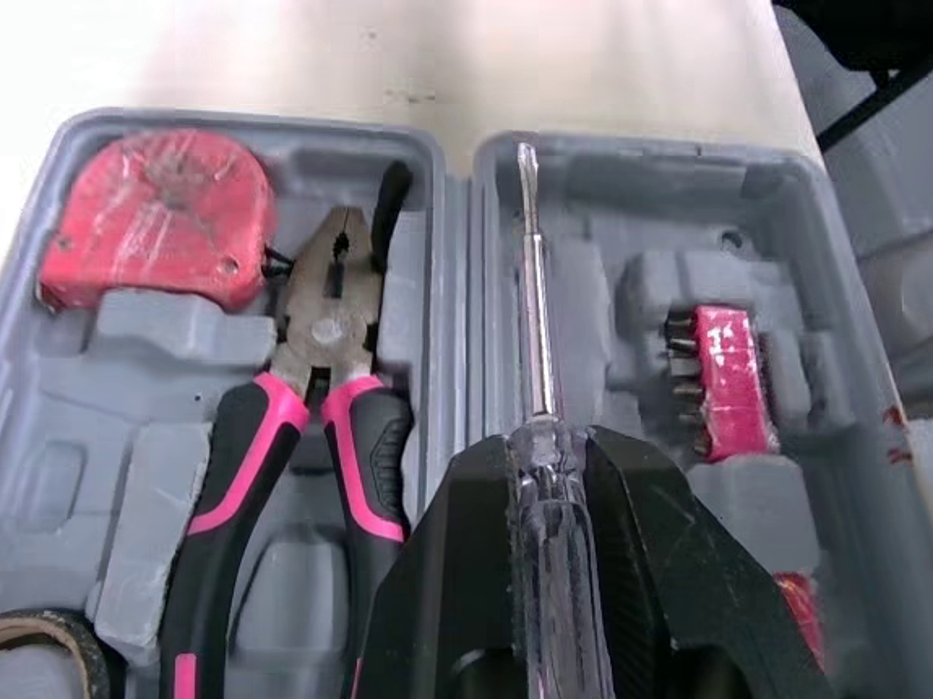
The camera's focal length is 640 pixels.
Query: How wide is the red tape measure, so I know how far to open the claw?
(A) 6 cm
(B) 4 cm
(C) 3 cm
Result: (A) 6 cm
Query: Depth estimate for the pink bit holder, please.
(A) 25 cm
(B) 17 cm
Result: (B) 17 cm
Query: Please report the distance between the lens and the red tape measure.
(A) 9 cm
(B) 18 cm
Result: (B) 18 cm
